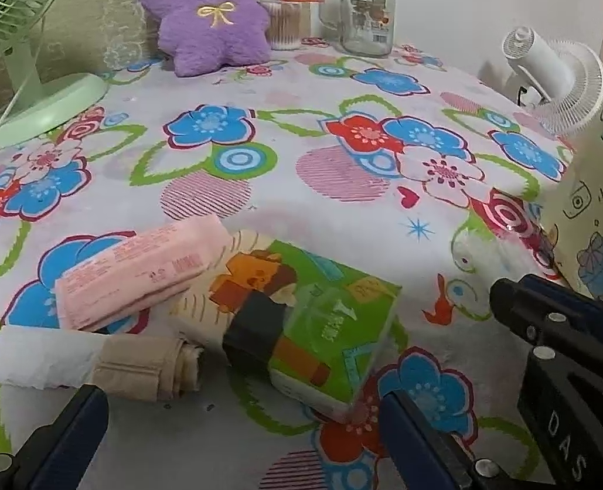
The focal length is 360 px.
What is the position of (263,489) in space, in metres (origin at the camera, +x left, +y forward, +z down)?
(0.010, 0.099, 0.080)

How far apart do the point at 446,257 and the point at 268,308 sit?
0.107m

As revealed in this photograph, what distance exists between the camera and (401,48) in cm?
51.8

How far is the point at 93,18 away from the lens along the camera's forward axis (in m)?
0.378

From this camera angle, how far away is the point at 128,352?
113mm

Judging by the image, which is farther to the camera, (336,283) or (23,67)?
(23,67)

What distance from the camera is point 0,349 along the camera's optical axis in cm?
10.2

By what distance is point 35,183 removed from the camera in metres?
0.224

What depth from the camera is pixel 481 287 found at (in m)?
0.167

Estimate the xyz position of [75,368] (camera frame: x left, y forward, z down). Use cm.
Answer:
(8.0, 10.5, 4.3)

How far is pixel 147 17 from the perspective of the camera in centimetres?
41.6

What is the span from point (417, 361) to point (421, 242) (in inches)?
2.79

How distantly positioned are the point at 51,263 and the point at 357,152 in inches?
8.25

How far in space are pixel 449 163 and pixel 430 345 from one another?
157 mm

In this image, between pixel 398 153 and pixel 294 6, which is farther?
pixel 294 6

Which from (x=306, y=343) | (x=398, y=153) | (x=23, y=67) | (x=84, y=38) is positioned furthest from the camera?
(x=84, y=38)

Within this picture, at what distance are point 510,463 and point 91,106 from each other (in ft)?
1.511

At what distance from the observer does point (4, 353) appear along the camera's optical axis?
102mm

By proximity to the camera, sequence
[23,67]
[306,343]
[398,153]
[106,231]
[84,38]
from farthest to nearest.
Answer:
[84,38] → [23,67] → [398,153] → [106,231] → [306,343]

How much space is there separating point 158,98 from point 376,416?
34.4 cm

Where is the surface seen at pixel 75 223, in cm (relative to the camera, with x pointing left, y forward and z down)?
(13.7, 19.1, -1.7)

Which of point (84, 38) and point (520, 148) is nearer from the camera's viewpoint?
point (520, 148)

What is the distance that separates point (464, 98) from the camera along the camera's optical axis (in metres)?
0.364
